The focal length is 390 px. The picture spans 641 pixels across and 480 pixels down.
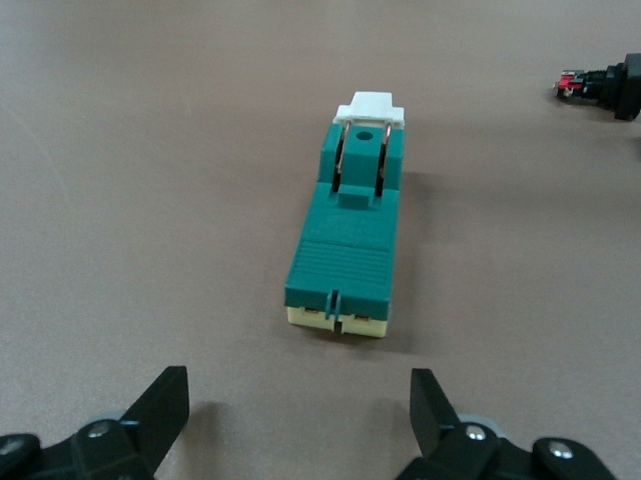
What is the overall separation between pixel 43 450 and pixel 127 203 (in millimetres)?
166

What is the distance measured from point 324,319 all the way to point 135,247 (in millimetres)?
117

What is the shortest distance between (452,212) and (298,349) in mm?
124

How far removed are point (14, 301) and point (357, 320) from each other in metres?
0.168

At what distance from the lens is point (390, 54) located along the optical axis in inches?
15.73

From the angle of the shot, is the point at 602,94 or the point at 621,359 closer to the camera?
the point at 621,359

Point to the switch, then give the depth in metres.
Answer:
(346, 245), 0.171 metres

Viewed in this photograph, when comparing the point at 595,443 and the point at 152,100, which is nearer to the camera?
the point at 595,443

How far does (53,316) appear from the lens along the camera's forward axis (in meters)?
0.183

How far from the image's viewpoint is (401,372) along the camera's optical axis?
16.1cm

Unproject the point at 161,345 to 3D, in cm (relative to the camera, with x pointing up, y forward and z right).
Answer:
(-4.5, 17.1, -7.2)

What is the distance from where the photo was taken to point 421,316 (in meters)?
0.179

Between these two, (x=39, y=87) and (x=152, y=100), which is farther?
(x=39, y=87)

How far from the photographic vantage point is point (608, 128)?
29.3 centimetres

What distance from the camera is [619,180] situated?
0.816 ft

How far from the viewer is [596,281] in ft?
0.631

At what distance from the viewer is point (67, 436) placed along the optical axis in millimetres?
145

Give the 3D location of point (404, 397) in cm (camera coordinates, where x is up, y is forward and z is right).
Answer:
(-6.1, 15.4, 3.2)
